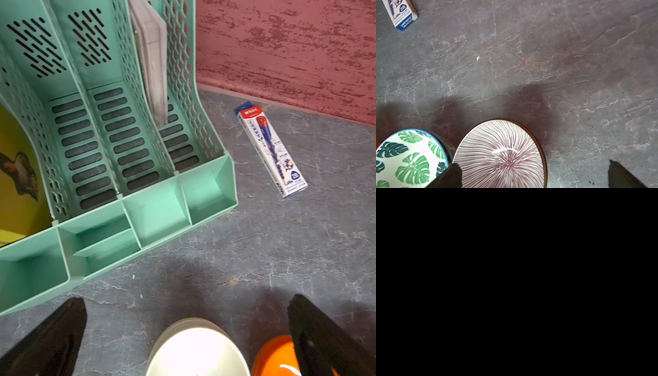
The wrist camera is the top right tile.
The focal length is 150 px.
The gripper, to aim squarely at the purple-lined bowl at (x=500, y=176), must move in the image down.
Along the tool axis, the purple-lined bowl at (x=500, y=176) sits beyond the tool tip by 2.5 in.
From the hand's current position, the purple-lined bowl at (x=500, y=176) is to the left.
